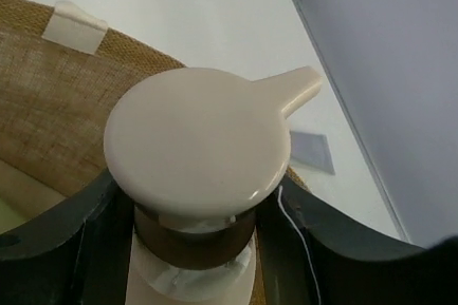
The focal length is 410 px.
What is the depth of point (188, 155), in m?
0.092
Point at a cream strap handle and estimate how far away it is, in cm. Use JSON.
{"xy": [71, 27], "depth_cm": 27.1}
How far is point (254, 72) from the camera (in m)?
0.723
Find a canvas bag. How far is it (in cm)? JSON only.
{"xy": [10, 117], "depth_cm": 38.4}
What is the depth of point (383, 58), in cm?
81.7
